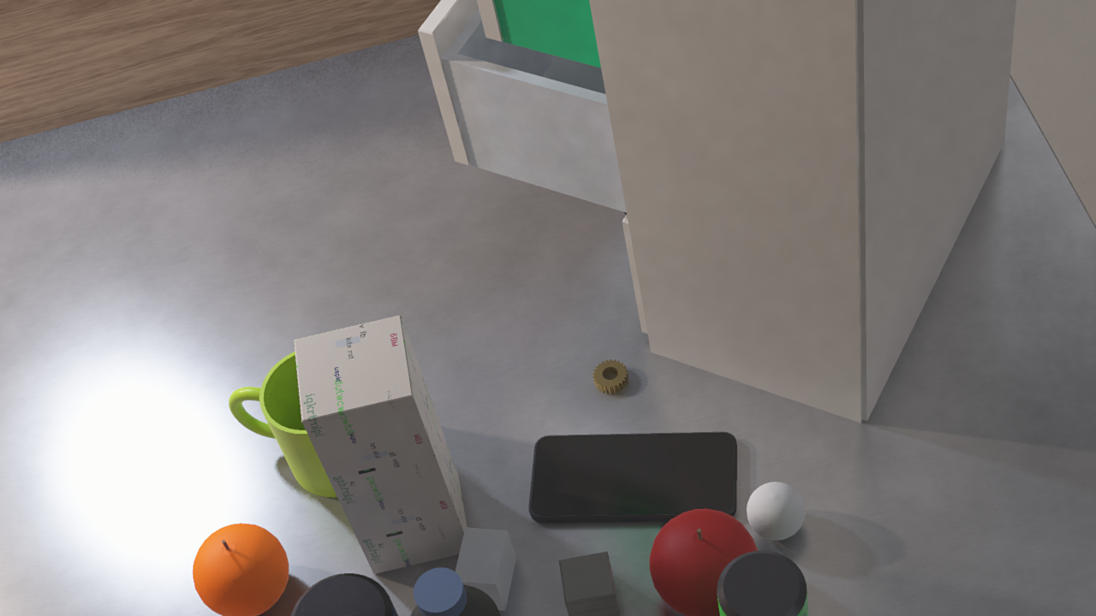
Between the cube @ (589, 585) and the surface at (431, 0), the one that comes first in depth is the cube @ (589, 585).
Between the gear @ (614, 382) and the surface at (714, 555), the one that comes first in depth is the surface at (714, 555).
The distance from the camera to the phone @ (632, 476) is 4.0 ft.
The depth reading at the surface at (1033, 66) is 8.5 ft.
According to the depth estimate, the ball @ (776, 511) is 3.8 ft from the camera.
